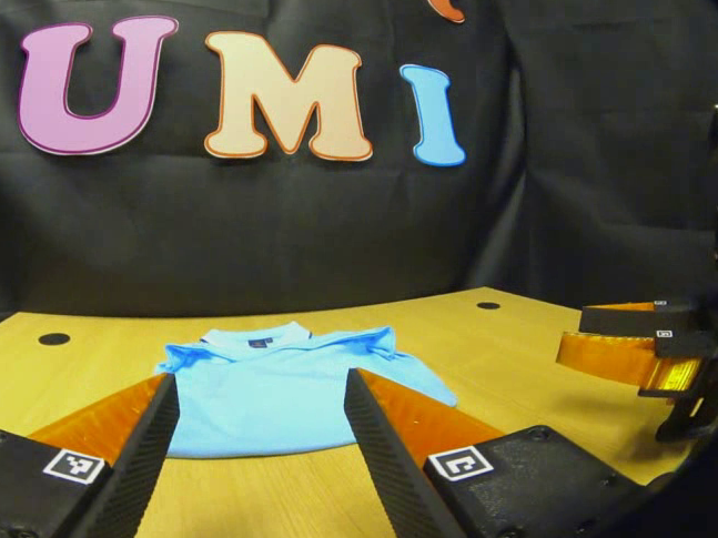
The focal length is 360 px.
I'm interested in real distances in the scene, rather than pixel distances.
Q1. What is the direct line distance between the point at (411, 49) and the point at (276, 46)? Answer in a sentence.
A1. The point at (411, 49) and the point at (276, 46) are 13.6 inches apart.

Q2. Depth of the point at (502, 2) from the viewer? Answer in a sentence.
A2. The distance from the camera to the point at (502, 2) is 30.4 inches.

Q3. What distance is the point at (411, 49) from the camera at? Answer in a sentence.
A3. Looking through the camera, the point at (411, 49) is about 28.0 inches away.

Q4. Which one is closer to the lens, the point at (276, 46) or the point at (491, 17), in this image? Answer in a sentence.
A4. Measured from the camera, the closer of the point at (276, 46) and the point at (491, 17) is the point at (276, 46).

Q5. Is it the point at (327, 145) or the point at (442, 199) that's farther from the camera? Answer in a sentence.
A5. Of the point at (327, 145) and the point at (442, 199), the one sitting further away is the point at (442, 199).

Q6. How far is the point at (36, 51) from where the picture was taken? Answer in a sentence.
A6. The point at (36, 51) is at a depth of 12.6 inches.

